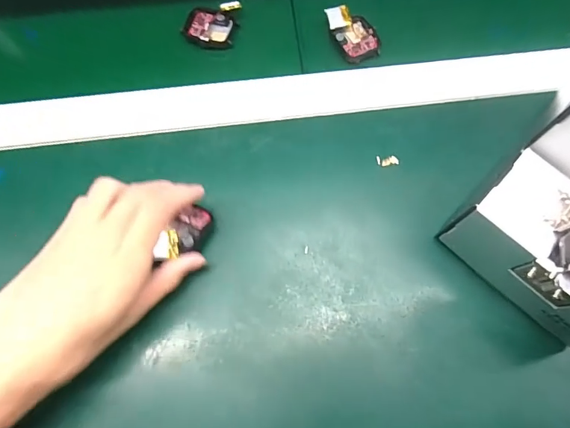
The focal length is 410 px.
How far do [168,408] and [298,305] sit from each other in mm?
115

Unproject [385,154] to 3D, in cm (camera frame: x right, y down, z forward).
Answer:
(8.5, -5.0, 34.1)

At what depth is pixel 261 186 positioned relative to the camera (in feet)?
1.114

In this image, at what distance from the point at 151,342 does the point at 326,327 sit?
0.419 ft

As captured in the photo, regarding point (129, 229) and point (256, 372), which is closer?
point (129, 229)

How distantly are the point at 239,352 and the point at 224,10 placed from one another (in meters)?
0.297

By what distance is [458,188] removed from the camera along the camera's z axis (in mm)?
322

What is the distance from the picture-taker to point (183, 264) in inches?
11.33

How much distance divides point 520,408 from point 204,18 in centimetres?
41.7

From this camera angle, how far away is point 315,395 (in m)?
0.290

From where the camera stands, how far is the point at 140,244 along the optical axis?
0.820ft

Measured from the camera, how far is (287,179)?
34.1cm

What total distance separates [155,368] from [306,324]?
0.113m

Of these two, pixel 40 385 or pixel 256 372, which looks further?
pixel 256 372

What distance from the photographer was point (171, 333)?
304 millimetres

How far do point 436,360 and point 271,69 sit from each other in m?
0.290

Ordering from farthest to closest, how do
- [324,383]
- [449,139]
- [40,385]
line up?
[449,139], [324,383], [40,385]

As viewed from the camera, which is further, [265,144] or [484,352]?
[265,144]

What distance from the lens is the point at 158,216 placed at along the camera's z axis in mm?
257

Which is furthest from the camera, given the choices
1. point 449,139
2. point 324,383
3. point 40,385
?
point 449,139

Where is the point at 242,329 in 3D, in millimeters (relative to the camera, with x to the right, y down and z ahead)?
(-31, 85, 303)

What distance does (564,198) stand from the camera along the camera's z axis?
0.241 m

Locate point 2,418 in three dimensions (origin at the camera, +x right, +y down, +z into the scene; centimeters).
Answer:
(-15.7, 11.4, 23.7)
